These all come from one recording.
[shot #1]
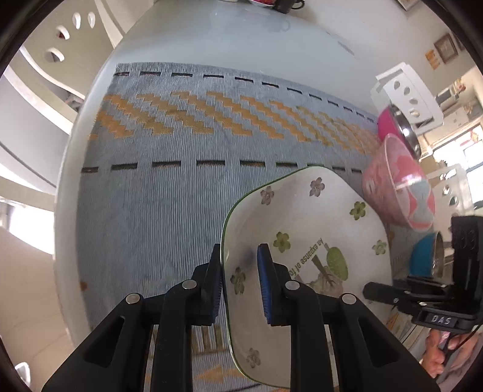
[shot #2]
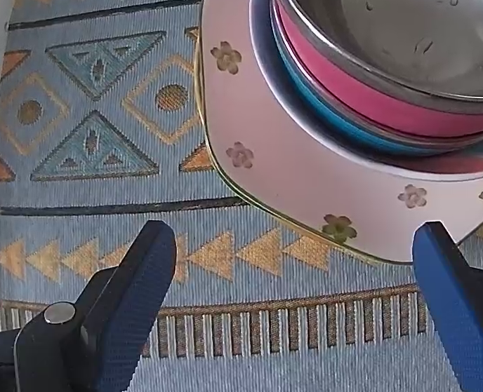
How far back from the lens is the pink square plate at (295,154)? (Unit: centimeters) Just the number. 19.0
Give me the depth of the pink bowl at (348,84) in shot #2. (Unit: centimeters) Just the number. 12.2
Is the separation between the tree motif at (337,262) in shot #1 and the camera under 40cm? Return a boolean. true
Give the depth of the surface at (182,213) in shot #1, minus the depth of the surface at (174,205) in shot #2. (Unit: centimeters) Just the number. -9.8
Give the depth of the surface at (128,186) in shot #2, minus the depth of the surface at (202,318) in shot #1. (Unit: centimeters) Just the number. 18.3
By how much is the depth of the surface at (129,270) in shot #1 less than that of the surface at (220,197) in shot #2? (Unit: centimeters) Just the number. 12.2
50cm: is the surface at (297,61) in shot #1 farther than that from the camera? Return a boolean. false
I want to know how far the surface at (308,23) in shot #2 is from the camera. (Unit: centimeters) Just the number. 11.1
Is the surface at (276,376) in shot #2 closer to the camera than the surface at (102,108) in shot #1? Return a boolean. false
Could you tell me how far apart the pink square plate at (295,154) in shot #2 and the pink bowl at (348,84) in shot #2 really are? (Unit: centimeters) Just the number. 7.0
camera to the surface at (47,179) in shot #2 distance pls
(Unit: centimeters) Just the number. 24.9
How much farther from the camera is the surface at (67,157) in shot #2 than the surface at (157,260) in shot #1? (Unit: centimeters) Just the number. 12.1
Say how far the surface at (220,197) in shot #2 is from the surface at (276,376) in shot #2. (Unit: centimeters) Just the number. 10.7
